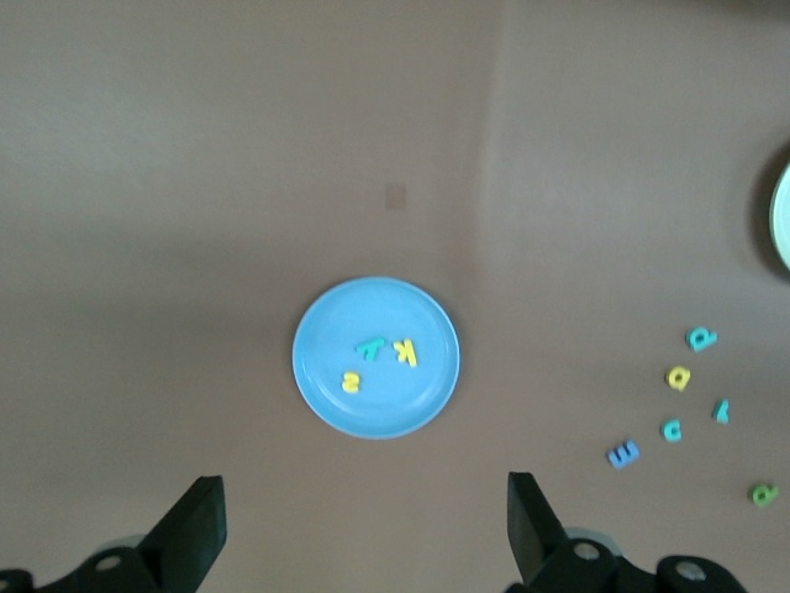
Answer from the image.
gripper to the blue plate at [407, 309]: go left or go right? right
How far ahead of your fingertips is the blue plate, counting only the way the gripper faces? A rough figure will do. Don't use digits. forty-one centimetres
